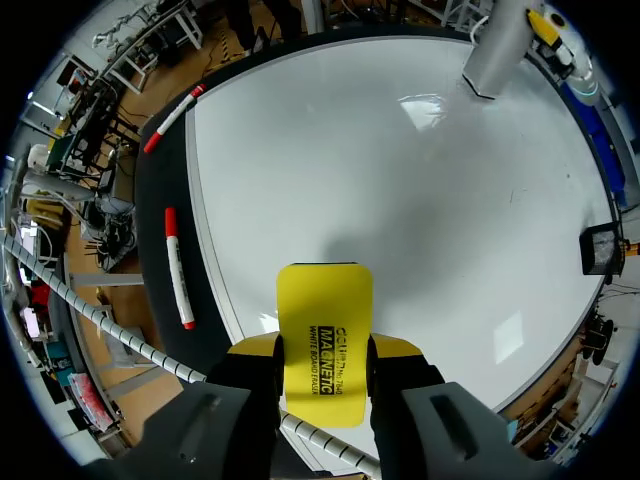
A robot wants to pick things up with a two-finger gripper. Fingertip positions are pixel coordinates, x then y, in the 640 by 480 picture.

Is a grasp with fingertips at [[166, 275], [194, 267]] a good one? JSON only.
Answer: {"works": true}

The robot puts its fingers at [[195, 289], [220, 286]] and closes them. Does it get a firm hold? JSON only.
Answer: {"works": false, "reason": "misses"}

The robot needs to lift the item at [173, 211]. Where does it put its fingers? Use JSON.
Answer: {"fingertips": [[169, 269], [188, 262]]}

